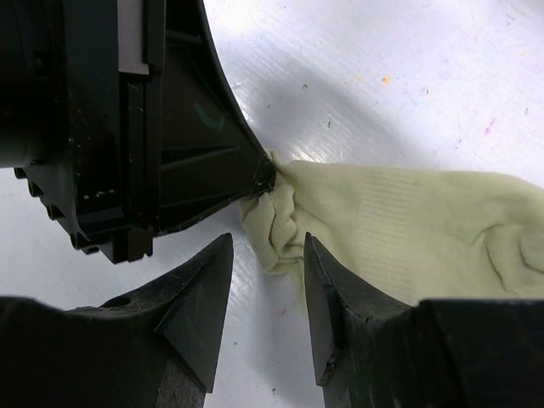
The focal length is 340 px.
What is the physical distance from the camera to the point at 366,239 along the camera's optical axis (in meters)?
0.163

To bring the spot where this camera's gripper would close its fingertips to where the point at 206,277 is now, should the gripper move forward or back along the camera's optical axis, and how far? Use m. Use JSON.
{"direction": "back", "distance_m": 0.051}

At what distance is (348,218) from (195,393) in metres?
0.105

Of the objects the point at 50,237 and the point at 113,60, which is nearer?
the point at 113,60

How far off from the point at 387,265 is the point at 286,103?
0.334ft

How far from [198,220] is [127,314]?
0.065m

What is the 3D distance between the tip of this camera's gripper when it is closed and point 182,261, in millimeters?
59

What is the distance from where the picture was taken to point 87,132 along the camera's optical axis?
74 millimetres

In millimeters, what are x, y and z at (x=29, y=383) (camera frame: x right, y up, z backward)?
(-26, -19, -35)

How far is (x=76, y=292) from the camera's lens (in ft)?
0.618

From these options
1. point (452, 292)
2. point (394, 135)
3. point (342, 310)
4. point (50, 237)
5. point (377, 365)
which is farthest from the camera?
point (50, 237)

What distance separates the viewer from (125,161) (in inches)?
3.46

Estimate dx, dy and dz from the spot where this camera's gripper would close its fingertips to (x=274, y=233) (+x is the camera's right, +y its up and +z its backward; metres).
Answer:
(0.003, 0.003, -0.018)

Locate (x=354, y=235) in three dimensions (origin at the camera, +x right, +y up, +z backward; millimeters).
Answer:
(37, -16, -164)

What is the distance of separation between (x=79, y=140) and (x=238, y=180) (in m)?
0.080

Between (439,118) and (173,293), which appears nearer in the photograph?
(173,293)

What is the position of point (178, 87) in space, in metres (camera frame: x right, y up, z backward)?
(-0.033, 0.038, -0.110)

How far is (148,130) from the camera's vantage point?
8.9 centimetres

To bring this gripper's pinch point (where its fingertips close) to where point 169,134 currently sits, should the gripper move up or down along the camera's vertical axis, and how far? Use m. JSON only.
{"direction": "up", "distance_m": 0.041}

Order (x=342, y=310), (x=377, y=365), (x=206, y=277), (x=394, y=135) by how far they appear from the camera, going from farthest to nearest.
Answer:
(x=394, y=135) > (x=206, y=277) > (x=342, y=310) > (x=377, y=365)

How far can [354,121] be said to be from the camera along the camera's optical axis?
0.589 feet

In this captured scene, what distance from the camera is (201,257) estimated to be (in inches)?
4.44

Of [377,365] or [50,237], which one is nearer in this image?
[377,365]

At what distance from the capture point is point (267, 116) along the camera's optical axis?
18.8 centimetres

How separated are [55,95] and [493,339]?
0.290 ft

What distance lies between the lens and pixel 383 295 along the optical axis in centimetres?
8.4

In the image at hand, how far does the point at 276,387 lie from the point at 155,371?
0.121m
